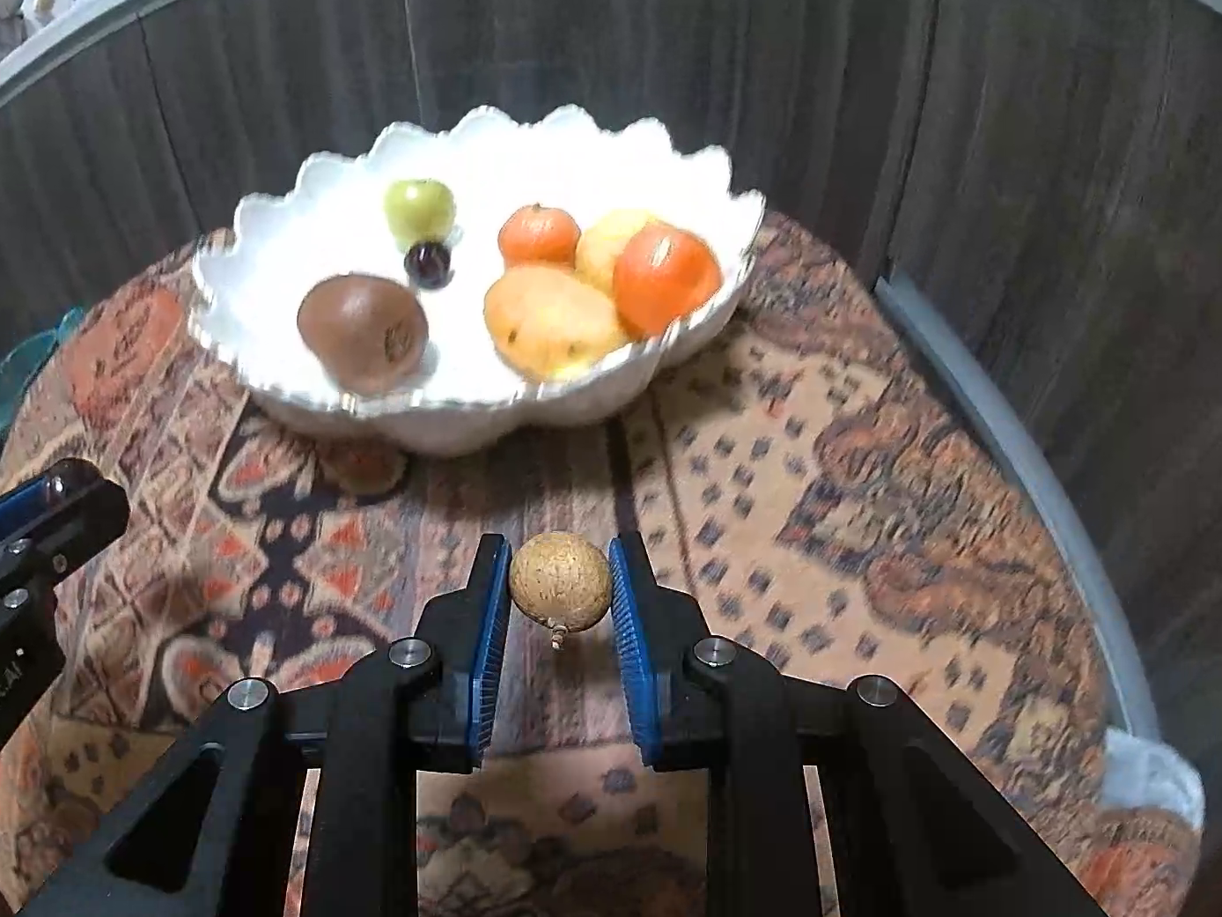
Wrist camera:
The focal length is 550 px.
Query: What's the small tan round fruit at pixel <559, 579>'s width?
Result: roughly 2.2 centimeters
Query: Checking: how far is the white scalloped bowl at pixel <268, 223> from my camera right now?
Result: roughly 27.9 centimeters
Query: How far is the round table at pixel <857, 435> from where the picture was taken?
Result: roughly 21.2 centimeters
Query: Estimate depth: the small dark plum at pixel <428, 263>.
Result: roughly 28.4 centimeters
